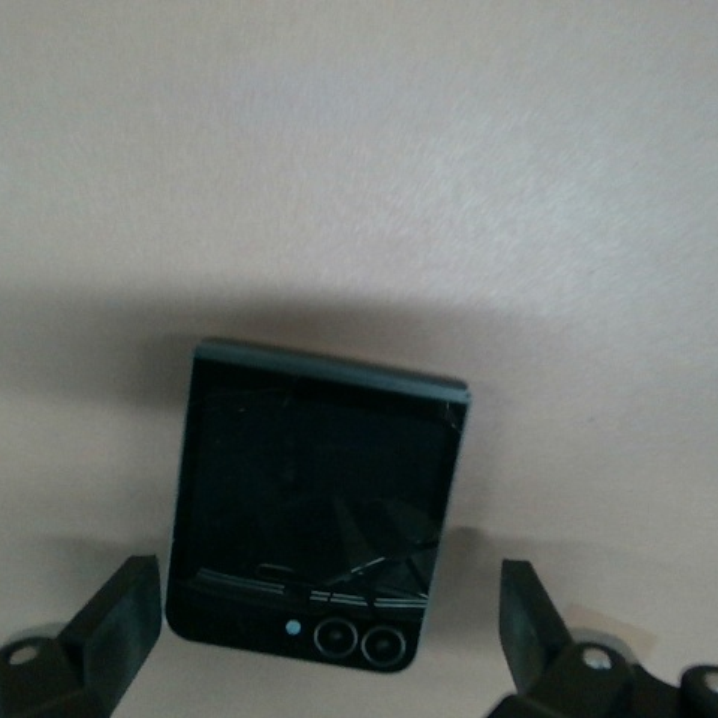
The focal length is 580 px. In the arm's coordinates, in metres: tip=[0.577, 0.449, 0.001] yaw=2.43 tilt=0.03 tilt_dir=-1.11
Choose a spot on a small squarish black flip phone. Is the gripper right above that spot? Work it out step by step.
Small squarish black flip phone: pixel (316, 509)
Spot straight below the gripper: (335, 572)
Gap right in the image ~ -0.004 m
Gap up in the image ~ 0.023 m
Image right, in the arm's axes = (cos(yaw), sin(yaw)) = (cos(2.43), sin(2.43)) = (-0.757, 0.653)
Image up, in the arm's axes = (-sin(yaw), cos(yaw)) = (-0.653, -0.757)
Move = gap right * image right + gap up * image up = -0.004 * (-0.757, 0.653) + 0.023 * (-0.653, -0.757) = (-0.012, -0.020) m
New position = tip + move = (0.577, 0.449) + (-0.012, -0.020) = (0.565, 0.429) m
Distance to move = sqrt((-0.012)**2 + (-0.020)**2) = 0.023 m
Lined up (within 0.02 m)? 0.023 >= 0.02, so no
